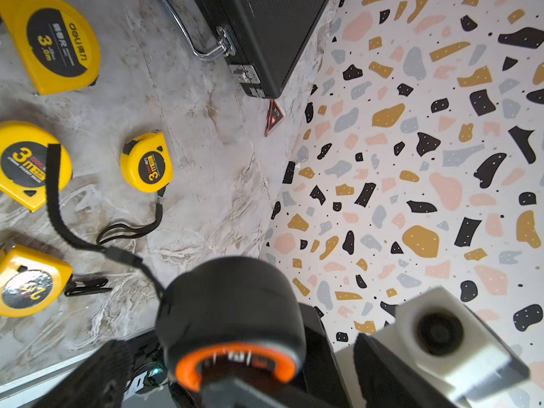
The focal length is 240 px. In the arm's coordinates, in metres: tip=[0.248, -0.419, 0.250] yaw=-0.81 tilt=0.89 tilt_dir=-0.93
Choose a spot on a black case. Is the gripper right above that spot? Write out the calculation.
Black case: at (268, 22)
Going straight down, the gripper lands at: (242, 350)
Offset right in the picture ≈ 0.244 m
Offset up in the picture ≈ 0.121 m
Picture right, in the arm's axes = (cos(yaw), sin(yaw)) = (cos(-0.81), sin(-0.81)) = (0.689, -0.724)
Picture up, in the arm's axes = (-sin(yaw), cos(yaw)) = (0.724, 0.689)
Move = offset right × picture right + offset up × picture up = 0.244 × (0.689, -0.724) + 0.121 × (0.724, 0.689) = (0.256, -0.093) m
Goal = tip + move = (0.248, -0.419) + (0.256, -0.093) = (0.504, -0.512) m
Length of the move = √(0.256² + (-0.093)²) = 0.272 m
Lined up (within 0.02 m)? 0.272 ≥ 0.02, so no
